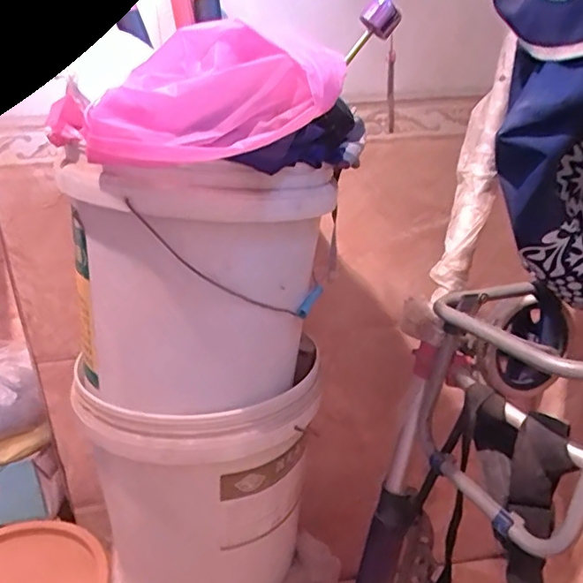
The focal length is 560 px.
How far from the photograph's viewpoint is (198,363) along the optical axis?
58.3cm

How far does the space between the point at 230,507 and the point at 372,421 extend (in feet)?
1.266

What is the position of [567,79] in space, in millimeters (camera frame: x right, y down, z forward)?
(220, -169, 447)

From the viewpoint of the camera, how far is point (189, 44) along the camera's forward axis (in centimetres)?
50.4

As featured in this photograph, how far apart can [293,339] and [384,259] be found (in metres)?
0.337

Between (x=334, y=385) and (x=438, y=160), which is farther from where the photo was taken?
(x=334, y=385)

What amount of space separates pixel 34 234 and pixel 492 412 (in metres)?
0.685

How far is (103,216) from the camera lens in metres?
0.535

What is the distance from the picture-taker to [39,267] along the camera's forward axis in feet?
2.819

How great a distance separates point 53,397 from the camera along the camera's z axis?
0.946 meters

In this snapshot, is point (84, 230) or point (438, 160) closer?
point (84, 230)

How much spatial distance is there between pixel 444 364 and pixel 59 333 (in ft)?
1.963

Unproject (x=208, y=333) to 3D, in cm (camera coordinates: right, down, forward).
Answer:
(-8.3, 4.2, 56.7)

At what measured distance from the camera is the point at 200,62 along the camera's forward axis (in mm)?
499

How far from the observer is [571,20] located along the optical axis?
477mm

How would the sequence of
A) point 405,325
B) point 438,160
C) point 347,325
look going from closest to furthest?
point 405,325 → point 438,160 → point 347,325

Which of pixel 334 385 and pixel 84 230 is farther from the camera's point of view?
pixel 334 385

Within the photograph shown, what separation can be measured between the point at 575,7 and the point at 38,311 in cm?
80.5

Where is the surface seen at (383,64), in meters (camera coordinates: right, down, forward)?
(0.107, -0.265, 0.653)

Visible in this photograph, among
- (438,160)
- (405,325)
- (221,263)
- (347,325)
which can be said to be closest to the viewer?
(221,263)

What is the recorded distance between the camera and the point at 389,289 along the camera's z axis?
3.061 feet

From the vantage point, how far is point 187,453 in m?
0.604

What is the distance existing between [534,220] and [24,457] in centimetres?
92.9
